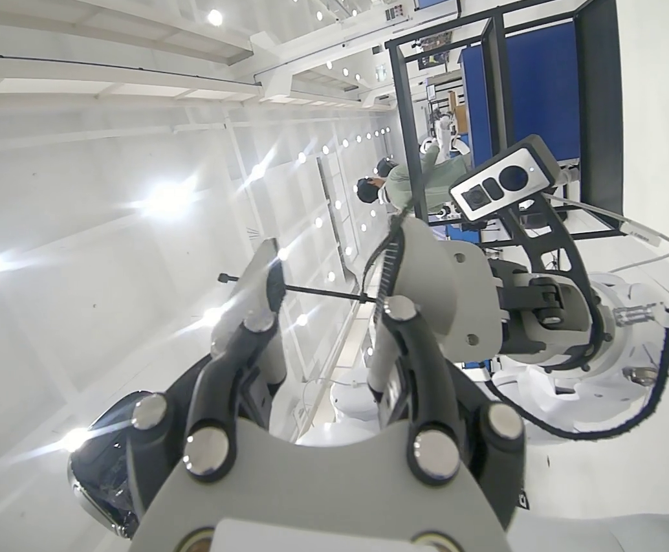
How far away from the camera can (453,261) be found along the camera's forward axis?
16.3 centimetres

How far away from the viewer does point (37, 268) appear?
2.956 metres

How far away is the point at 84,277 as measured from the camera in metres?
3.311

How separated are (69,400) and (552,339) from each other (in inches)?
180.12

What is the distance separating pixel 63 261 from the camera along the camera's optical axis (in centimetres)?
313.7

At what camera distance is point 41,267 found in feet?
9.791

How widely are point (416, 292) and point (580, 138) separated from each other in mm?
1614

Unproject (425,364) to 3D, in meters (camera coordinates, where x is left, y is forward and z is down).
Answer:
(-0.023, 0.079, 0.021)

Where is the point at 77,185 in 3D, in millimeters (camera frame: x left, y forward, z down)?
(2914, 3182, -1015)

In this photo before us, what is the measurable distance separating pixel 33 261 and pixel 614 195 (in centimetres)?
451.5

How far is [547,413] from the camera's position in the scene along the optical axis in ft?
1.078

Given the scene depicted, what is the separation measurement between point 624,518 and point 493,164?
1.575 ft

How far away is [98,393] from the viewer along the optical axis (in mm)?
3512

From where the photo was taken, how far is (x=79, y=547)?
11.007ft

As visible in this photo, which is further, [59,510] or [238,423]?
[59,510]

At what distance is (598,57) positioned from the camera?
100.1 centimetres

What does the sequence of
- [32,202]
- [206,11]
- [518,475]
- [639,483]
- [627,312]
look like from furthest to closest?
[206,11], [32,202], [639,483], [627,312], [518,475]

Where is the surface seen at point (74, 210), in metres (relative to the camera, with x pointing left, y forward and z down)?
(2.926, 3.194, -0.722)

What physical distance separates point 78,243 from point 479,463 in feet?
14.112

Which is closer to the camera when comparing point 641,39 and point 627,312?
point 627,312

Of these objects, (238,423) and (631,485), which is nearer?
(238,423)

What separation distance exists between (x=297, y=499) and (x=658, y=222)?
650mm

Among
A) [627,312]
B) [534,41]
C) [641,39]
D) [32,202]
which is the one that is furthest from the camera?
[32,202]
